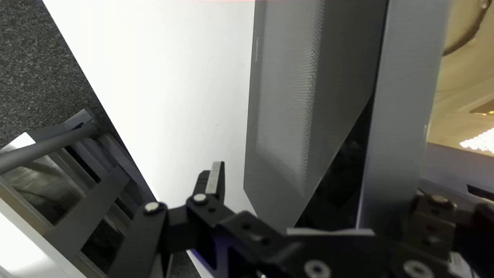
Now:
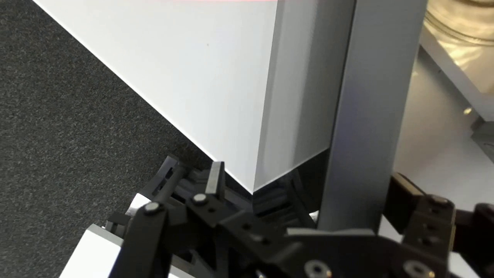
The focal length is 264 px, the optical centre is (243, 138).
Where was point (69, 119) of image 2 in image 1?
out of view
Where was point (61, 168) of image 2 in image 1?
out of view
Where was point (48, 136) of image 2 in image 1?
out of view
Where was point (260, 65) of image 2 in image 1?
[185, 16]
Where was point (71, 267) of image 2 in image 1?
out of view
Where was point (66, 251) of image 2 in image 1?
out of view
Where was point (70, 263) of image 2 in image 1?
out of view
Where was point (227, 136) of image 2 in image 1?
[122, 75]
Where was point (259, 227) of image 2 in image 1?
on the gripper
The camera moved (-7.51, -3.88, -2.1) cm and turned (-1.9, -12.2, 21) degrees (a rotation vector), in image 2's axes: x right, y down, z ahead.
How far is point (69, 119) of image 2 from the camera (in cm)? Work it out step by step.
Same point in image 1: out of view, so can't triangulate
Depth by eye ≈ 127.5 cm
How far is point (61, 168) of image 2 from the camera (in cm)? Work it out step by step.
Same point in image 1: out of view, so can't triangulate
Depth by eye ≈ 131.4 cm
